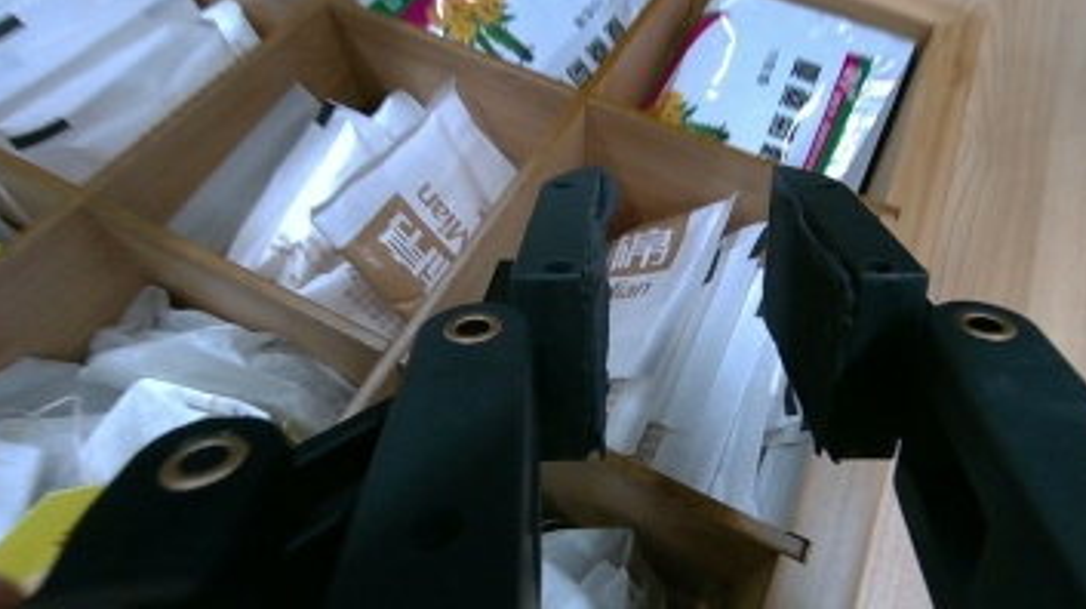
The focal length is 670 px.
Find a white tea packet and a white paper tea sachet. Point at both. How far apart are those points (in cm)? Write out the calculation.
White tea packet: at (786, 78), depth ≈ 17.4 cm
White paper tea sachet: at (401, 219), depth ≈ 14.3 cm
Gap in the image plane ≈ 9.7 cm
Depth gap = 17.4 - 14.3 = 3.1 cm
Total distance = sqrt(gap in the image plane^2 + depth gap^2) = sqrt(9.7^2 + 3.1^2) = 10.2 cm
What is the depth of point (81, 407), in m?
0.113
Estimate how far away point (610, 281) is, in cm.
15.3
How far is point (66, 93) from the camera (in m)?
0.140
